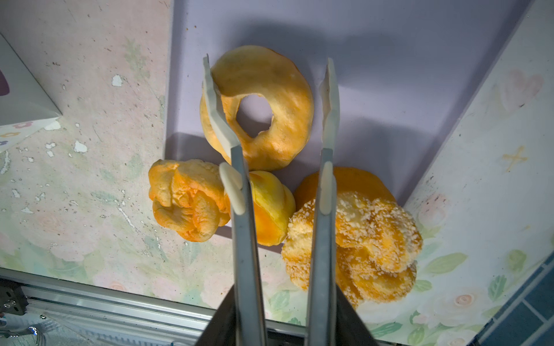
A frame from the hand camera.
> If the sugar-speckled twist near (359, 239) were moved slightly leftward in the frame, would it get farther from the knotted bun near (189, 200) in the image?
no
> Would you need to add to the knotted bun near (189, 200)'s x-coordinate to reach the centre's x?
yes
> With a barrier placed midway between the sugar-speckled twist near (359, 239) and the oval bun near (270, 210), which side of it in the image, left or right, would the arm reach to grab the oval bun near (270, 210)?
left
